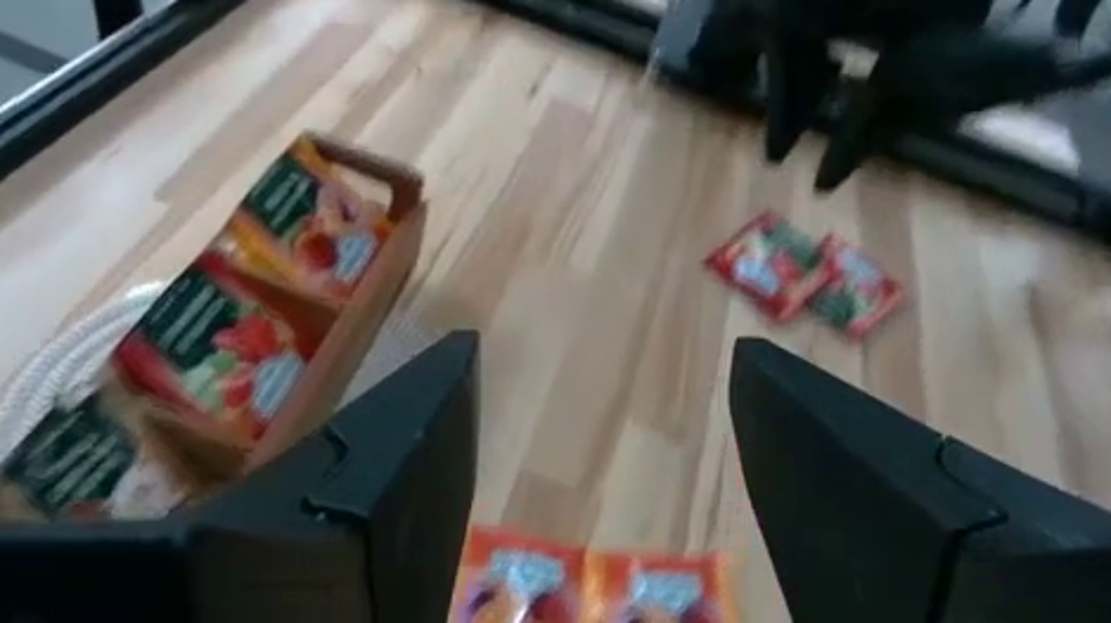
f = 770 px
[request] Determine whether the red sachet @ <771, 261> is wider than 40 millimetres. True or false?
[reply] True
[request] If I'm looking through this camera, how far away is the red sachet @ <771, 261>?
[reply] 515 millimetres, roughly.
